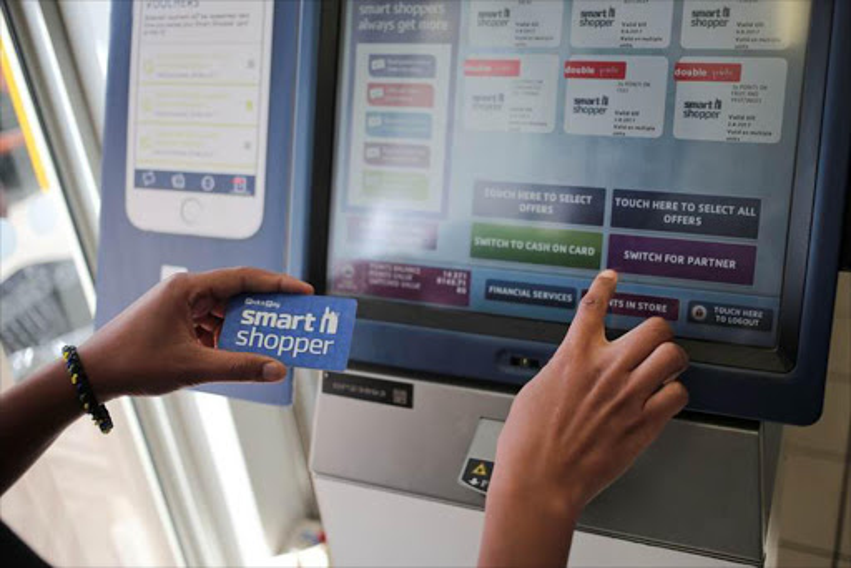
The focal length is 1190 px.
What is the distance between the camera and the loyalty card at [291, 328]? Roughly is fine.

About 29 in

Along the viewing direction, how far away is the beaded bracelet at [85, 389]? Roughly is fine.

About 30 in

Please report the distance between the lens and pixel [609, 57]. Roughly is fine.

About 28 in

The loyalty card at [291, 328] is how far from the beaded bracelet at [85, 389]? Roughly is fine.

About 6 in

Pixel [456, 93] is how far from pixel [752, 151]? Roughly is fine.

About 7 in

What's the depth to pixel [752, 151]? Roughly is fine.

About 27 in

